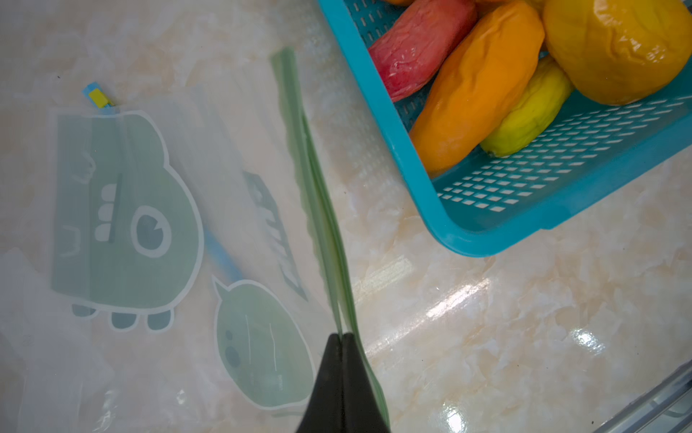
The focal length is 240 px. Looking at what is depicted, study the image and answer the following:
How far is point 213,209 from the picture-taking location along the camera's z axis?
0.221m

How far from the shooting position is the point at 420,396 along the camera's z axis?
0.234m

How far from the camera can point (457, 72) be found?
0.176 metres

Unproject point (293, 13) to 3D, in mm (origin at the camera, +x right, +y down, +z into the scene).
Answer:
(-47, -177, 232)

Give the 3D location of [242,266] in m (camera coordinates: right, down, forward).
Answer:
(-0.093, 0.048, 0.223)

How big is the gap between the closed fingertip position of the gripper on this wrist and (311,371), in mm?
162

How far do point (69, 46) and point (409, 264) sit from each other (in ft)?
1.186

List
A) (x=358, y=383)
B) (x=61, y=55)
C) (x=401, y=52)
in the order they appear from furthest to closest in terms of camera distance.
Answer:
(x=61, y=55)
(x=401, y=52)
(x=358, y=383)

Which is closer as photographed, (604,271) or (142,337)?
(142,337)

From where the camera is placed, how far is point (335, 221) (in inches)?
9.10

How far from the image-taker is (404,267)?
0.774ft

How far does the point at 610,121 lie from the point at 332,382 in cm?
26.6

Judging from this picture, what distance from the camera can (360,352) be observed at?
83 millimetres

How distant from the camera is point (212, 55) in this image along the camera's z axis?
225 mm

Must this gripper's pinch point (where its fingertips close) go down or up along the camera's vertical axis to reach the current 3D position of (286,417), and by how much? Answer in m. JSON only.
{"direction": "down", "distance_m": 0.128}

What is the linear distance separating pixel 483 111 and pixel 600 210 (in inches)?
8.00

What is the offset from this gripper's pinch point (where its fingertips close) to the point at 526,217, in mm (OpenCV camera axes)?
(104, -47, 43)

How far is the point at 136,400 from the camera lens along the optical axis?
21.5 cm

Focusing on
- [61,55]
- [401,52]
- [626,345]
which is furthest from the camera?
[626,345]

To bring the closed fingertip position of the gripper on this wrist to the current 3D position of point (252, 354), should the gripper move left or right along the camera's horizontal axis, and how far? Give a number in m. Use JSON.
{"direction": "left", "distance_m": 0.083}

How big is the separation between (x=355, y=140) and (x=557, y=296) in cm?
25.3

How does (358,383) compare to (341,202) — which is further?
(341,202)

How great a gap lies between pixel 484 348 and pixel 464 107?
0.215 metres

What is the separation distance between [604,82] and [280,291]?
0.990 ft

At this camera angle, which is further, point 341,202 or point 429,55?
point 341,202

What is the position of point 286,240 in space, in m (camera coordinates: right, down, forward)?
(-0.053, 0.026, 0.227)

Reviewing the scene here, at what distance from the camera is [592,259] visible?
0.252m
